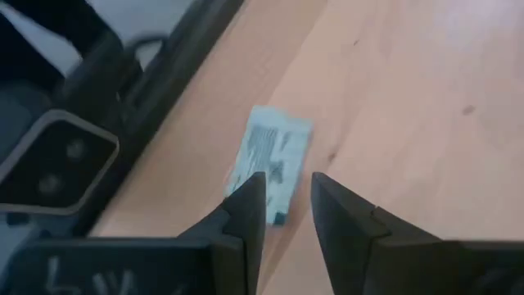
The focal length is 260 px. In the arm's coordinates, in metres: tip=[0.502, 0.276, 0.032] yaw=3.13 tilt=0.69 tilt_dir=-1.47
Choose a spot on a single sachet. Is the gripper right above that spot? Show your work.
Single sachet: at (270, 157)
Spot straight below the gripper: (287, 200)
Gap right in the picture: about -0.008 m
Gap up in the picture: about 0.023 m
Picture right, in the arm's axes = (cos(yaw), sin(yaw)) = (cos(3.13), sin(3.13)) = (-1.000, 0.012)
Picture up, in the arm's axes = (-sin(yaw), cos(yaw)) = (-0.012, -1.000)
Move = gap right * picture right + gap up * picture up = -0.008 * (-1.000, 0.012) + 0.023 * (-0.012, -1.000) = (0.008, -0.023) m
Goal = tip + move = (0.502, 0.276) + (0.008, -0.023) = (0.510, 0.253) m
Length of the move = sqrt(0.008^2 + (-0.023)^2) = 0.024 m
Lined up (within 0.02 m)? 0.024 >= 0.02, so no
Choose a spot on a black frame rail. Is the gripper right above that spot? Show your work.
Black frame rail: at (155, 74)
Spot straight below the gripper: (287, 200)
Gap right in the picture: about -0.078 m
Gap up in the picture: about 0.075 m
Picture right, in the arm's axes = (cos(yaw), sin(yaw)) = (cos(3.13), sin(3.13)) = (-1.000, 0.012)
Picture up, in the arm's axes = (-sin(yaw), cos(yaw)) = (-0.012, -1.000)
Move = gap right * picture right + gap up * picture up = -0.078 * (-1.000, 0.012) + 0.075 * (-0.012, -1.000) = (0.077, -0.076) m
Goal = tip + move = (0.502, 0.276) + (0.077, -0.076) = (0.579, 0.200) m
Length of the move = sqrt(0.077^2 + (-0.076)^2) = 0.108 m
Lined up (within 0.02 m)? 0.108 >= 0.02, so no
